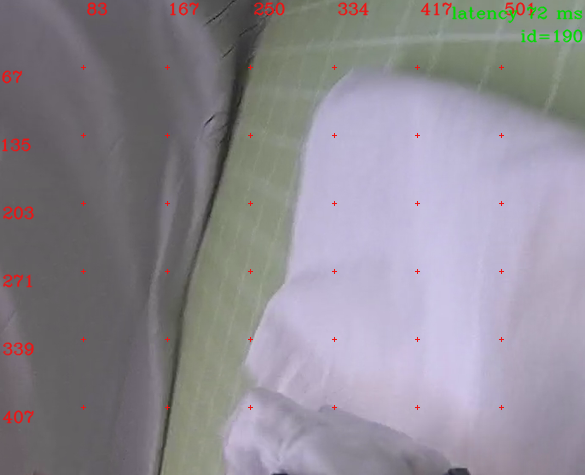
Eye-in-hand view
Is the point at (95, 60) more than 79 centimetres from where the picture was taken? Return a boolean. False
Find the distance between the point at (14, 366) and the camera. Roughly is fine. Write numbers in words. Fifty-eight centimetres.
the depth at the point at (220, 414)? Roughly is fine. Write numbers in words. Forty-nine centimetres.
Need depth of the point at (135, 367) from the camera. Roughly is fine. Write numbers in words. Sixty-three centimetres.
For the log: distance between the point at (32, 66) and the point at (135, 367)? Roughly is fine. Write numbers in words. Thirty-one centimetres.
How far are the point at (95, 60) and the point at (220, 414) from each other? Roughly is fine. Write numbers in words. Thirty-two centimetres.
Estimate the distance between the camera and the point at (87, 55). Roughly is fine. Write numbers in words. Fifty-three centimetres.
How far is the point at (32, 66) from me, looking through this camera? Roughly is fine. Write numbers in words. Fifty-two centimetres.
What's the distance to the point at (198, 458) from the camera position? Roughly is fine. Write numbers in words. Fifty-two centimetres.
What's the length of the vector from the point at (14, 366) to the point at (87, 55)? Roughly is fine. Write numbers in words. Thirty centimetres.
